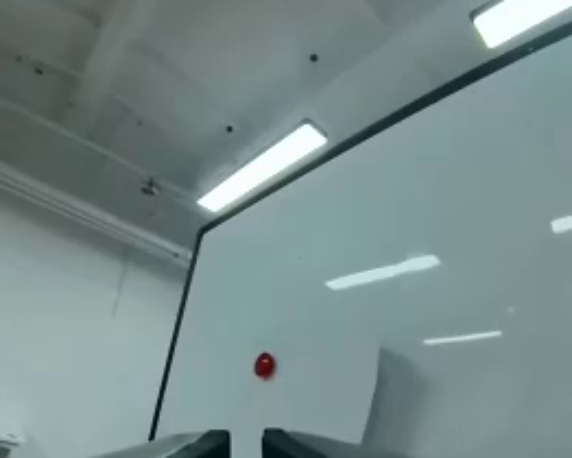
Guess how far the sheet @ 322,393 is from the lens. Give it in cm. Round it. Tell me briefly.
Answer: The distance between the lens and the sheet @ 322,393 is 30 centimeters.
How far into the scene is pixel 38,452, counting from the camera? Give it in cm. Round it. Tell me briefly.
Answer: In camera coordinates, pixel 38,452 has a depth of 188 centimeters.
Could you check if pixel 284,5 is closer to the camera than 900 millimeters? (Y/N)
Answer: N
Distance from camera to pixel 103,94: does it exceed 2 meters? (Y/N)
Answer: Y
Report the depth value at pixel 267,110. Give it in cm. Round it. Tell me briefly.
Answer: The z-distance from the camera to pixel 267,110 is 289 centimeters.
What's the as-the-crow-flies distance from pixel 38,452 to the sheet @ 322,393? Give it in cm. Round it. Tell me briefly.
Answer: Measured in 3D, the distance from pixel 38,452 to the sheet @ 322,393 is 307 centimeters.
